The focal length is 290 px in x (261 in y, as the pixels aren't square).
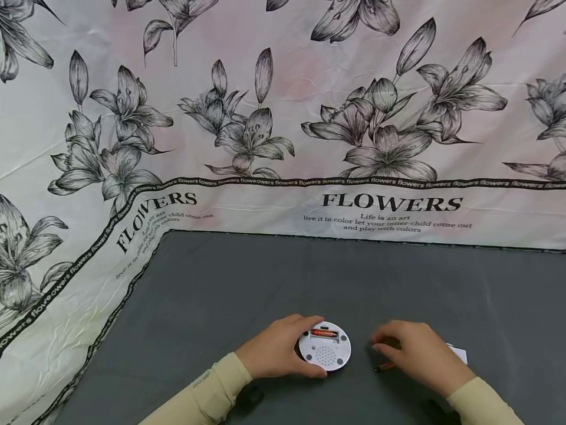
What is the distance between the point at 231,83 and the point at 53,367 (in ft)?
2.005

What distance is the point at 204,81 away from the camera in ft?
1.774

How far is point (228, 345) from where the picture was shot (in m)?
0.571

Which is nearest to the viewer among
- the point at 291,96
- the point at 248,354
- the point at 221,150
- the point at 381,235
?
the point at 248,354

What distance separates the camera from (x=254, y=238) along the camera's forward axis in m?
0.806

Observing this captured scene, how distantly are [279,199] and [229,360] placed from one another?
0.412 m

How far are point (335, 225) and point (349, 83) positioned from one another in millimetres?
372

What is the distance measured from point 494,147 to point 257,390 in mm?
653

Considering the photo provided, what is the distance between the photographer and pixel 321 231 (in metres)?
0.779

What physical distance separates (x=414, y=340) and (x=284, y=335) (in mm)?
193

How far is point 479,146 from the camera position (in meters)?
0.590

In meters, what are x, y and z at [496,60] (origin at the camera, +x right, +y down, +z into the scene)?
(0.347, -0.275, 0.506)

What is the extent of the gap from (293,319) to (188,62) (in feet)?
1.805

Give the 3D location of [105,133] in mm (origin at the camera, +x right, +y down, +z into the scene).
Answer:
(-349, -171, 531)

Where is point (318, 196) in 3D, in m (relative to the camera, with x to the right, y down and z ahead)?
(0.084, -0.042, 0.703)

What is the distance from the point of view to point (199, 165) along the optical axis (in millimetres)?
664

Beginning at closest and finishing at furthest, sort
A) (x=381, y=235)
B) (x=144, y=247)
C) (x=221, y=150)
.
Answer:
(x=221, y=150), (x=144, y=247), (x=381, y=235)

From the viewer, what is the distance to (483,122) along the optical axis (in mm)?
562

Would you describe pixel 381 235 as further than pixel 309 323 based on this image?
Yes

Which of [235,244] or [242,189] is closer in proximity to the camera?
[242,189]

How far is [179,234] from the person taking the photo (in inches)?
32.60

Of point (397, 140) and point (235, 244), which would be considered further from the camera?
point (235, 244)

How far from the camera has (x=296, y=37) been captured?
48.6 cm
